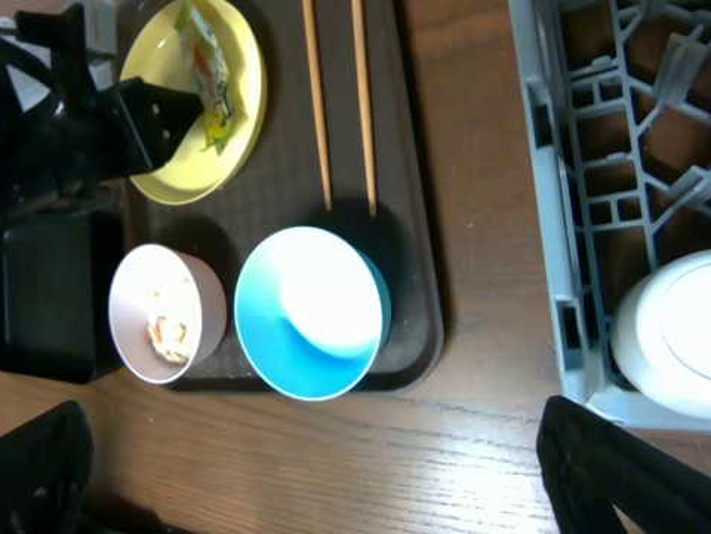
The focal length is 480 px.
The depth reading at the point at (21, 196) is 290 millimetres.
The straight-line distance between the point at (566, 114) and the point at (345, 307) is 190 millimetres.
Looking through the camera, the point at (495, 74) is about 318 millimetres away.
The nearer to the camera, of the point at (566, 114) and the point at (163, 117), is the point at (566, 114).
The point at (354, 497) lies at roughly 369 millimetres from the camera.
